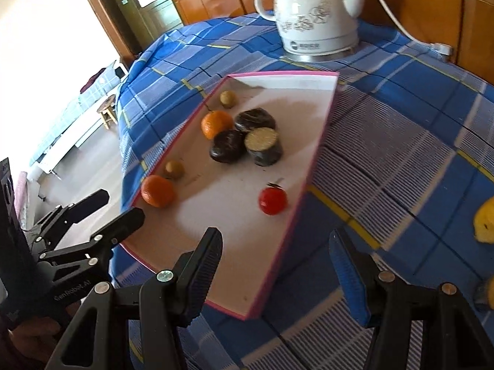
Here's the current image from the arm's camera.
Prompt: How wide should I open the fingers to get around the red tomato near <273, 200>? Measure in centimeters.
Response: about 2.6 cm

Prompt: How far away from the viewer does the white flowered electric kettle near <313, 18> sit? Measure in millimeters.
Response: about 298 mm

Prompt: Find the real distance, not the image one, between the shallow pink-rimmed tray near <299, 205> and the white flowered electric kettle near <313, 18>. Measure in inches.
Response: about 11.6 in

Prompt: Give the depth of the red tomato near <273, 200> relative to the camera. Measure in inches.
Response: about 7.7 in

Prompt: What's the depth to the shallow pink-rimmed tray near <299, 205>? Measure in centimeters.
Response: about 18.3 cm

